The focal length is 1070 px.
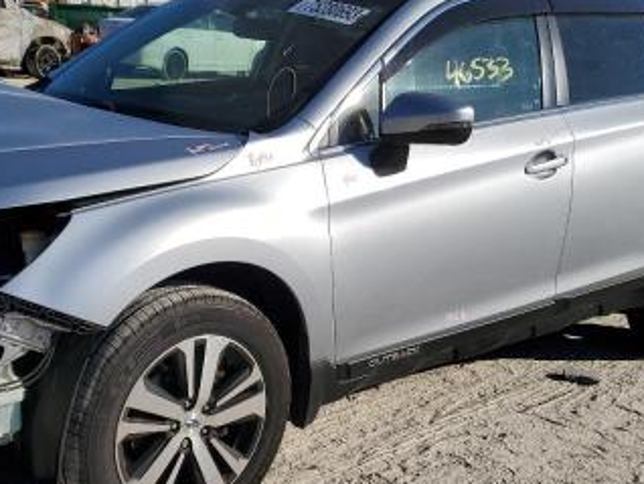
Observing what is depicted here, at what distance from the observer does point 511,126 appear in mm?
4275

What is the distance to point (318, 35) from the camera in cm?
406

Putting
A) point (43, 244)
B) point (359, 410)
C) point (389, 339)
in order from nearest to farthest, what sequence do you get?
point (43, 244), point (389, 339), point (359, 410)

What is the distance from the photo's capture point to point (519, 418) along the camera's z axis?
459 cm

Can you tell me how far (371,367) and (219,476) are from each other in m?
0.73

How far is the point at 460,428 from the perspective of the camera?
175 inches

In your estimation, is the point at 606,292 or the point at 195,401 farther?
the point at 606,292

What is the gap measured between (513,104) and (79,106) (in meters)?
1.72

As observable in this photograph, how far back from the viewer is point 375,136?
3783 millimetres

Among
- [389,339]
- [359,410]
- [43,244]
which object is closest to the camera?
[43,244]

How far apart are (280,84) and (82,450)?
154 cm

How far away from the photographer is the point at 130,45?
4.61 m

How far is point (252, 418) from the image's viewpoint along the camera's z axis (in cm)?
345

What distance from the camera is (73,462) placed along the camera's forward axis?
9.92 feet

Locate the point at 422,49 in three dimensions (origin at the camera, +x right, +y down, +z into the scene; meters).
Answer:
(0.36, -0.71, 3.99)

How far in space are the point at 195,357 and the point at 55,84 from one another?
5.94ft

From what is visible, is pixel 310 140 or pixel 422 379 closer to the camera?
pixel 310 140

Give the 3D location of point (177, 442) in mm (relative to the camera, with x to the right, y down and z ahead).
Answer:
(-449, 621, 3262)

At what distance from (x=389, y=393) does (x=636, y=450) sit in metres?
1.09

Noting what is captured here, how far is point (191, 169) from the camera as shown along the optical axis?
3.33 meters

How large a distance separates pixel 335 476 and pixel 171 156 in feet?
4.59

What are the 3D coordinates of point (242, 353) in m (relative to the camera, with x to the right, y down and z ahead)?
(-0.25, 0.35, 3.37)
